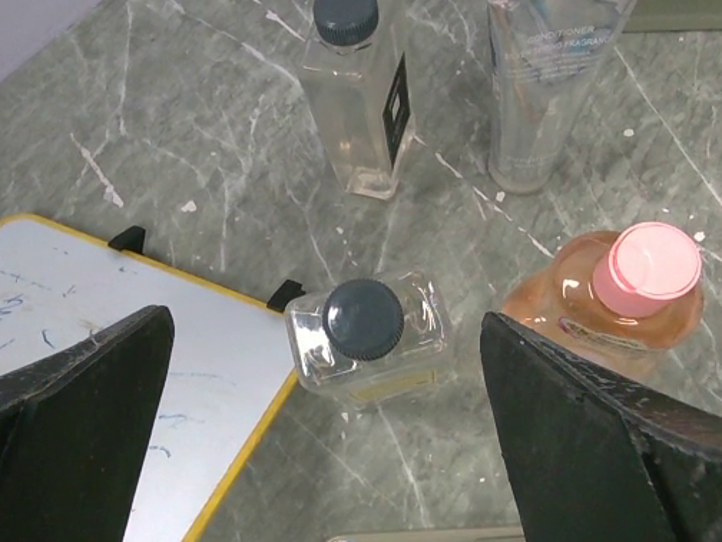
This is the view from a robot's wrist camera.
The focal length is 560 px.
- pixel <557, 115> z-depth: 0.346 m
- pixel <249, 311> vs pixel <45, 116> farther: pixel <45, 116>
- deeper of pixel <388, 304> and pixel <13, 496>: pixel <388, 304>
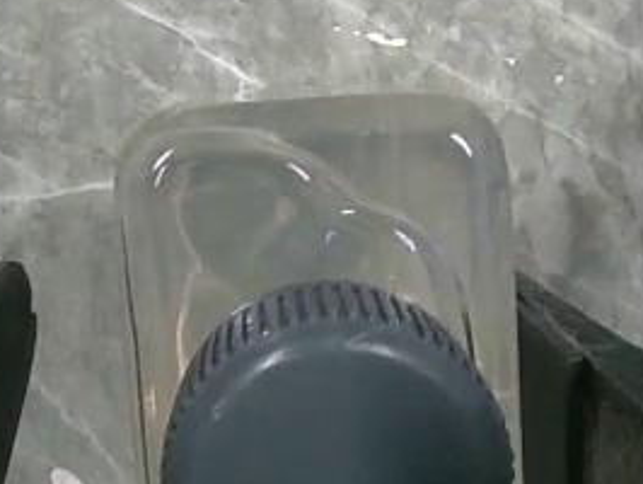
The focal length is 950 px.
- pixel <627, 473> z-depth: 0.087 m
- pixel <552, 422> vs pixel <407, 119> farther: pixel <407, 119>
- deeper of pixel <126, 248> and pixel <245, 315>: pixel <126, 248>
